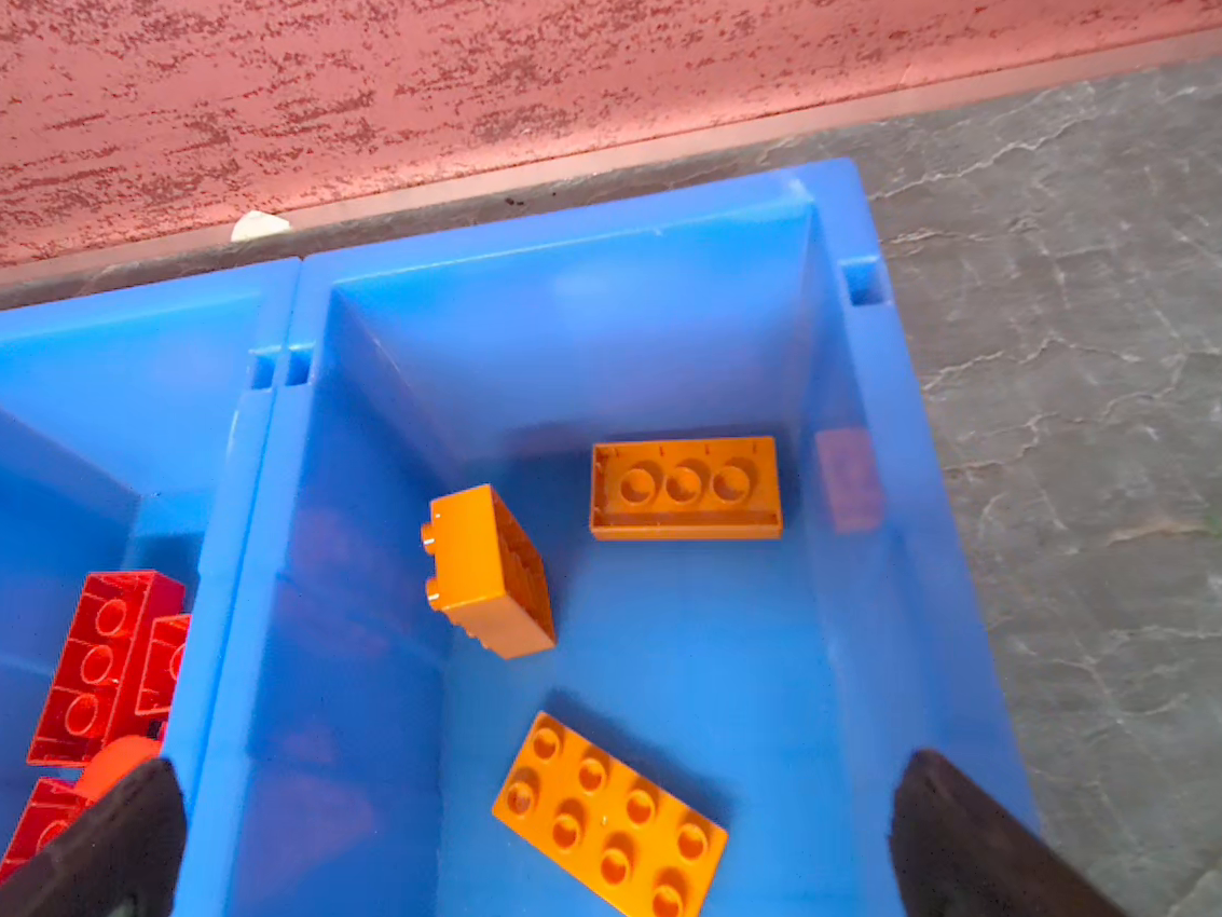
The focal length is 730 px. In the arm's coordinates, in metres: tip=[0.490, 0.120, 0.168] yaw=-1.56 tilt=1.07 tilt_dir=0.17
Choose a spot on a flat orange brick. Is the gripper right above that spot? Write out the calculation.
Flat orange brick: at (609, 832)
Spot straight below the gripper: (653, 853)
Error right in the image ~ -0.012 m
Error up in the image ~ 0.005 m
Image right, in the arm's axes = (cos(yaw), sin(yaw)) = (cos(-1.56), sin(-1.56)) = (0.011, -1.000)
Image up, in the arm's axes = (-sin(yaw), cos(yaw)) = (1.000, 0.011)
Move = error right * image right + error up * image up = -0.012 * (0.011, -1.000) + 0.005 * (1.000, 0.011) = (0.005, 0.012) m
Goal = tip + move = (0.490, 0.120) + (0.005, 0.012) = (0.495, 0.132) m
Distance to move = sqrt(0.005**2 + 0.012**2) = 0.013 m
Lined up (within 0.02 m)? 0.013 < 0.02, so yes
